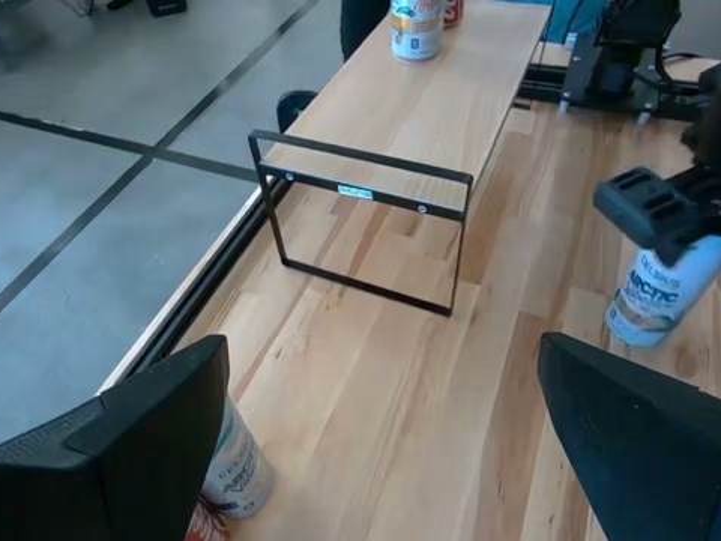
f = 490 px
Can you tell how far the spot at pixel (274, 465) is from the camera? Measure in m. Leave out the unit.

0.42

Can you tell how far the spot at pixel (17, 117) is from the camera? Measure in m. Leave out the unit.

2.48

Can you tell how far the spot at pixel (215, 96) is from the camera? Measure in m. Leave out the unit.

2.51

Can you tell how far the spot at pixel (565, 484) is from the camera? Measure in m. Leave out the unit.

0.40

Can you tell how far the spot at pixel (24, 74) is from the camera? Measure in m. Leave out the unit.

2.80

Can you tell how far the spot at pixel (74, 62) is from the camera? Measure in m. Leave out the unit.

2.86

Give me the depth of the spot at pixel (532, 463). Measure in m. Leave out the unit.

0.41

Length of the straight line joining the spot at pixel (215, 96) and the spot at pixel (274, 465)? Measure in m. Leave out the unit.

2.45

